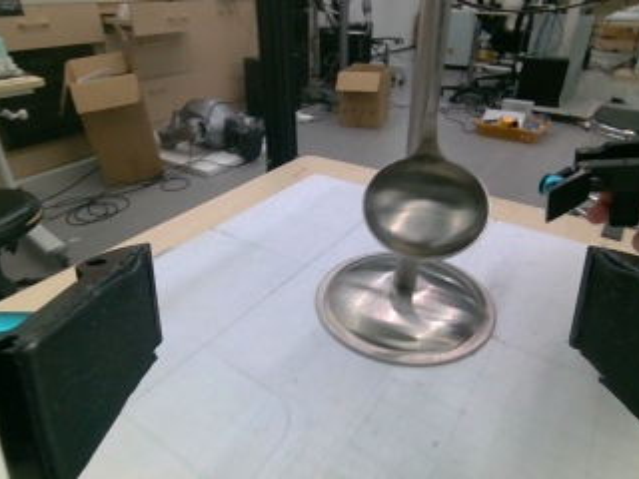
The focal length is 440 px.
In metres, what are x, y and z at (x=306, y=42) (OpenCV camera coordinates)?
(-0.111, -1.660, 3.650)

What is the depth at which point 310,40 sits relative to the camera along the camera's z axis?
3.68 m

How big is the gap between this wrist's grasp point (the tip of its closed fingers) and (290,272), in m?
0.30

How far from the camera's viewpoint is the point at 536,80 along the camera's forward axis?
303.7cm

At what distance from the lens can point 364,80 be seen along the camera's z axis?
2784 mm

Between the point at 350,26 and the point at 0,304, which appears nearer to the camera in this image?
the point at 0,304

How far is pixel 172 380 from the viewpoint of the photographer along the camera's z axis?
0.30 meters

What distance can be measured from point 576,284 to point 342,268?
0.699 feet

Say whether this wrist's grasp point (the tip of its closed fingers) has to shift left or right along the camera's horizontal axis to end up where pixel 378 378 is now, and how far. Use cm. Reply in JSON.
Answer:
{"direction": "right", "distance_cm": 3.1}

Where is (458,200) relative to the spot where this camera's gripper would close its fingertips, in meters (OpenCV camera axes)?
(0.068, -0.029, 0.132)

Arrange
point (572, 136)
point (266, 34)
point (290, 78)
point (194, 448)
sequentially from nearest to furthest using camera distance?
point (194, 448), point (266, 34), point (290, 78), point (572, 136)

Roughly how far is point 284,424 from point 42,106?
265.0cm

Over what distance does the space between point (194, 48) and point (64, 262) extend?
186.4cm

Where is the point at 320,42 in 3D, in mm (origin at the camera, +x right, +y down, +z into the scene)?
(7, -1689, 3713)

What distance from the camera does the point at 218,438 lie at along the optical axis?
0.26 metres

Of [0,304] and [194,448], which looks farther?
[0,304]

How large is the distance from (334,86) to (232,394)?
12.218 ft

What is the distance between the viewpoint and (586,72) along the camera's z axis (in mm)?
3713

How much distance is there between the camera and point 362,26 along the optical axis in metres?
3.68

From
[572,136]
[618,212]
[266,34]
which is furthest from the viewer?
[572,136]

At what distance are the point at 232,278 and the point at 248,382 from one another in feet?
0.42

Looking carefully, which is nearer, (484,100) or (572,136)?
(572,136)

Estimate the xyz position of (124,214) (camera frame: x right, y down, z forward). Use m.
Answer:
(-0.864, -0.110, 1.921)

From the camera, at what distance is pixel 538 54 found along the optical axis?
122.63 inches

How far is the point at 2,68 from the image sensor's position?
131.3cm

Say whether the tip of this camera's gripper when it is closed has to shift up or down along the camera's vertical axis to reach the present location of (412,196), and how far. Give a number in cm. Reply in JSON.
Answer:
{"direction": "up", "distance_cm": 3.2}

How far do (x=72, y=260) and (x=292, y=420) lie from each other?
161.4cm
